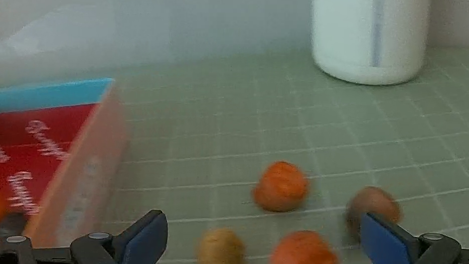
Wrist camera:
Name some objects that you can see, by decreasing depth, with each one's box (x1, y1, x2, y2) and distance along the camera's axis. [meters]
1. orange fruit: [252, 161, 309, 212], 0.231 m
2. brown round fruit: [345, 186, 402, 242], 0.201 m

